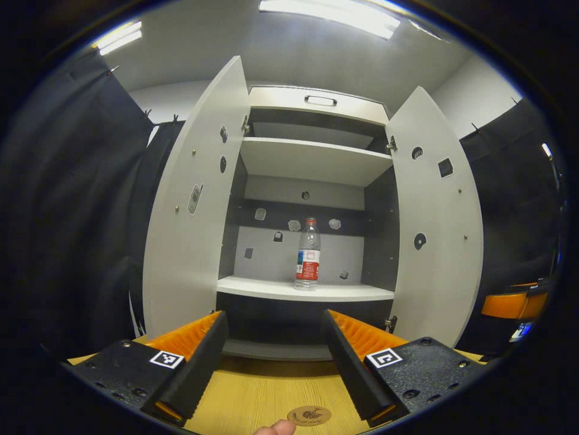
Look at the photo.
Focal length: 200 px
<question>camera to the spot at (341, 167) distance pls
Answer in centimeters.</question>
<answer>63.4 cm</answer>
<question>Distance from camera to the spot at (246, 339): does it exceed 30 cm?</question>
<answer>yes</answer>
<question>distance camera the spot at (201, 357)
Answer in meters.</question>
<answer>0.071 m</answer>
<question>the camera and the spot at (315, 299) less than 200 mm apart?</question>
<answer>no</answer>
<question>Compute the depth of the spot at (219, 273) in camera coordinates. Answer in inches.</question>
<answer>19.2 in</answer>
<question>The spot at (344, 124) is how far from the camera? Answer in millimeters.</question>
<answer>597 mm</answer>
